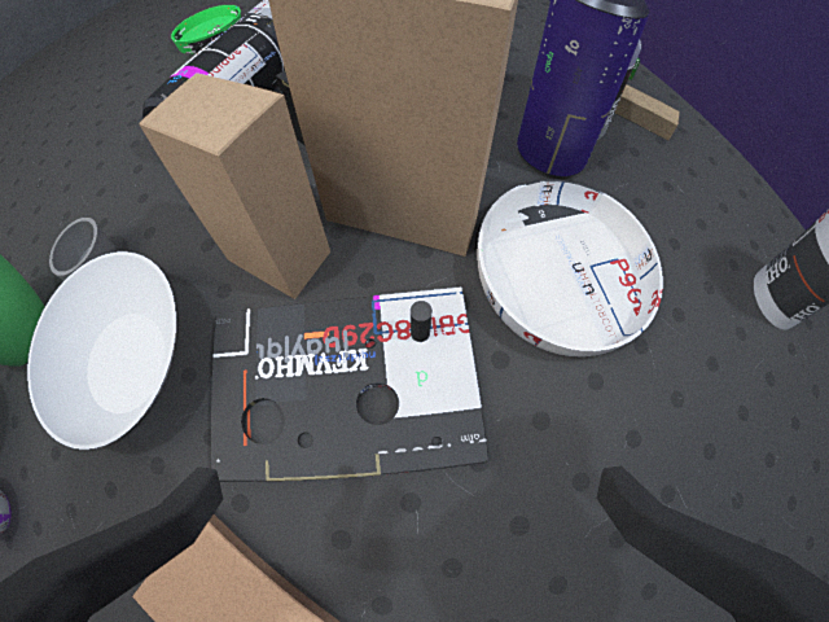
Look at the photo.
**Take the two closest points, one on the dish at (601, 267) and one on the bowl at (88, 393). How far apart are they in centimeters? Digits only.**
16

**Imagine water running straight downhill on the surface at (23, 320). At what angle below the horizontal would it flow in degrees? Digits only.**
80

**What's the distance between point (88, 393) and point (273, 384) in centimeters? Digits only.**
13

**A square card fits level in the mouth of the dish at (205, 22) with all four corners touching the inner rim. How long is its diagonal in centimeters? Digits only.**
8

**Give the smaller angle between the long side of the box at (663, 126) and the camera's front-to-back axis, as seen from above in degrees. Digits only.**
60

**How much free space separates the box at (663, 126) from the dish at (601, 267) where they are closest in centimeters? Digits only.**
12

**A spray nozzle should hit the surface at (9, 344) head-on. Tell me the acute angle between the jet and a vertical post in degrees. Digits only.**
81

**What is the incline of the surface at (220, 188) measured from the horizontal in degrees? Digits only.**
90

